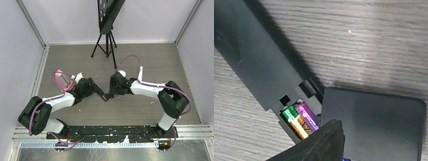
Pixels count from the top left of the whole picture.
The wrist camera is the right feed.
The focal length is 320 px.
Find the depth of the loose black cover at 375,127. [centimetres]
16.9cm
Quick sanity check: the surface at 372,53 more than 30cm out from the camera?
no
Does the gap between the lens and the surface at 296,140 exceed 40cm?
no
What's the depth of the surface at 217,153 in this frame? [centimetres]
26.5cm
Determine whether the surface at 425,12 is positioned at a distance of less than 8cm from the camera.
no
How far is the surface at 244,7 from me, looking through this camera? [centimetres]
18.7cm
